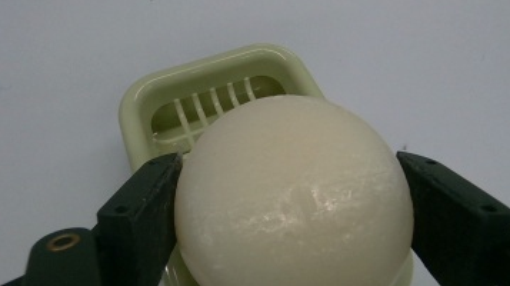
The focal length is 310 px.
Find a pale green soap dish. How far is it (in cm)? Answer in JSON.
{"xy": [176, 100], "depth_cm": 14.2}
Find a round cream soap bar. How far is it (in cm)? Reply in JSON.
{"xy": [295, 213], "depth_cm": 7.2}
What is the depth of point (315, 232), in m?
0.071
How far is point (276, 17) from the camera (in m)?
0.196
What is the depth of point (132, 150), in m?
0.120
